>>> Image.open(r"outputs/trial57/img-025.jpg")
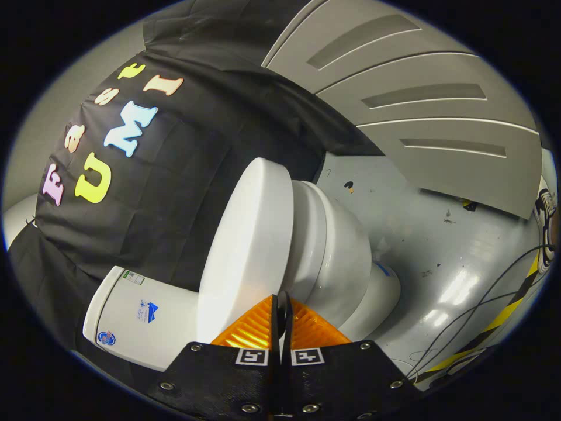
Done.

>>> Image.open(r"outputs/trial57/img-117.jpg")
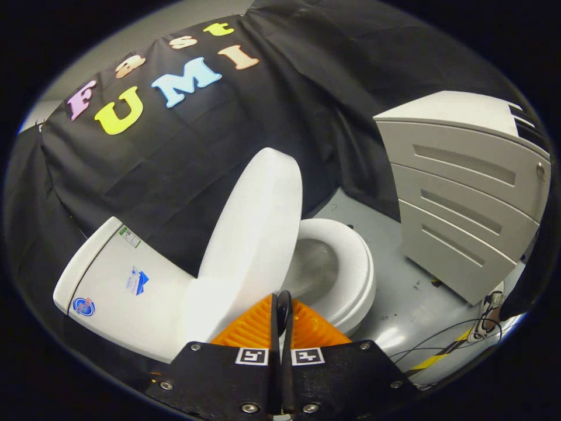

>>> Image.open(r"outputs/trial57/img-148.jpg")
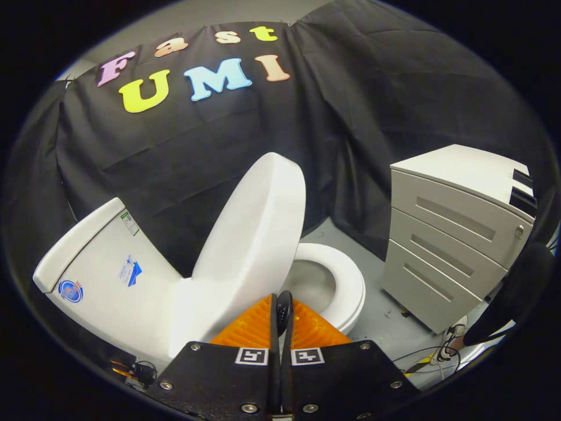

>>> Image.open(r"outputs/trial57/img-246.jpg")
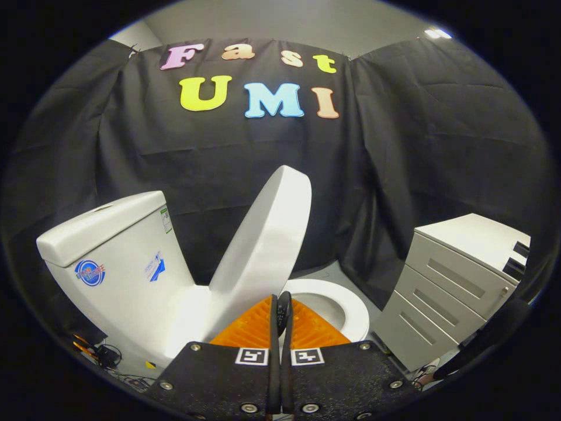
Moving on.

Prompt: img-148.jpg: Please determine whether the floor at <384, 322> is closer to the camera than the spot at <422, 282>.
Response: No.

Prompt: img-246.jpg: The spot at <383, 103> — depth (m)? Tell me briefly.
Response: Roughly 0.928 m.

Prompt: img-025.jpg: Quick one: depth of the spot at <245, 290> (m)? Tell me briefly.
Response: About 0.131 m.

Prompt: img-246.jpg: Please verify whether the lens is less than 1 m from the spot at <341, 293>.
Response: Yes.

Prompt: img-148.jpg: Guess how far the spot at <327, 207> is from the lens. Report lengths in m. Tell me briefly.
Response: Maybe 1.389 m.

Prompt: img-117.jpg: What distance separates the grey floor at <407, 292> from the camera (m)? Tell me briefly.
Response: 0.520 m from the camera.

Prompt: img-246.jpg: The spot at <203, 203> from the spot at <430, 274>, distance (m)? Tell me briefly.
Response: Looks like 1.127 m.

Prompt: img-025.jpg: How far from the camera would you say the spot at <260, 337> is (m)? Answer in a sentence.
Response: Its depth is about 0.084 m.

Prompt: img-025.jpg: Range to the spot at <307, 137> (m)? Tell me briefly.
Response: 1.118 m from the camera.

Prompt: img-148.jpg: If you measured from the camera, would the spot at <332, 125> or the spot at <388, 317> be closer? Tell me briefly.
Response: The spot at <388, 317>, by the look of it.

